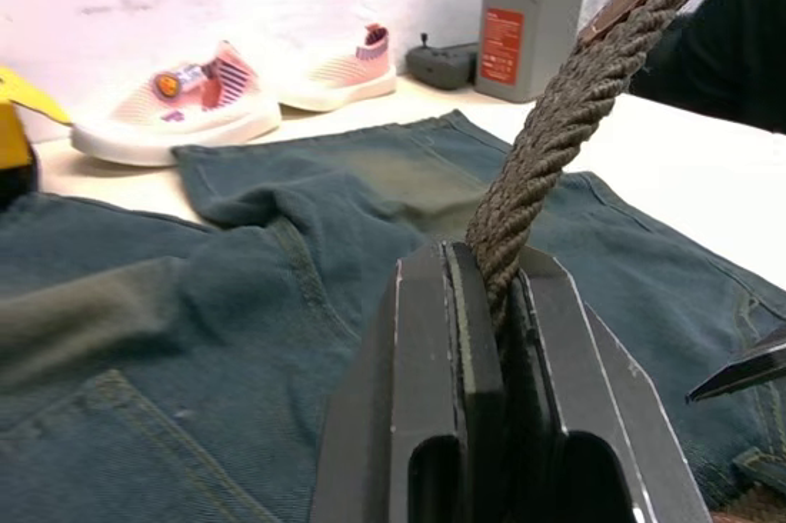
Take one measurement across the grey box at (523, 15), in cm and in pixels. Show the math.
Actual size ≈ 11.8 cm
Edge pixels: (482, 13), (578, 19)
Size in pixels = √((578 − 482)² + (19 − 13)²) = 96 px
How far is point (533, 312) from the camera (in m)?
0.070
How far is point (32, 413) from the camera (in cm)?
21.7
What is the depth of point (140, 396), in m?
0.232
